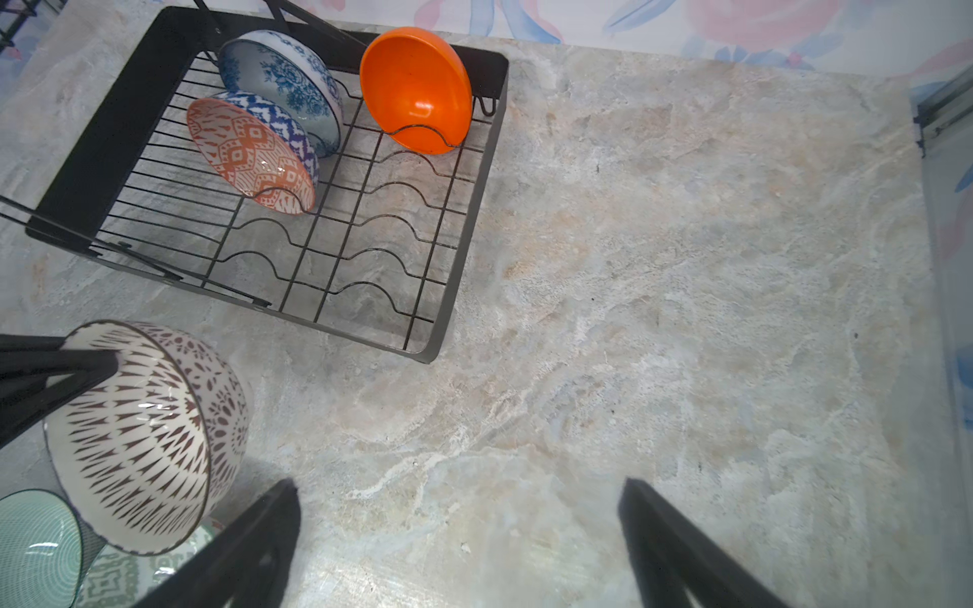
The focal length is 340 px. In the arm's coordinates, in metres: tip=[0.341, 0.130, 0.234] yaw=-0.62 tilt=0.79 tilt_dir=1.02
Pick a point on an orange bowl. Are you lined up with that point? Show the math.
Orange bowl: at (417, 89)
Spot straight below the gripper: (475, 446)
Gap right in the image ≈ -0.051 m
Gap up in the image ≈ 0.316 m
Image right, in the arm's axes = (cos(yaw), sin(yaw)) = (cos(-0.62), sin(-0.62)) = (0.814, -0.581)
Image up, in the arm's axes = (-sin(yaw), cos(yaw)) = (0.581, 0.814)
Move = gap right · image right + gap up · image up = -0.051 · (0.814, -0.581) + 0.316 · (0.581, 0.814) = (0.142, 0.287) m
Goal = tip + move = (0.341, 0.130) + (0.142, 0.287) = (0.483, 0.417) m
Length of the move = √(0.142² + 0.287²) = 0.320 m
Lined up (within 0.02 m)? 0.320 ≥ 0.02, so no
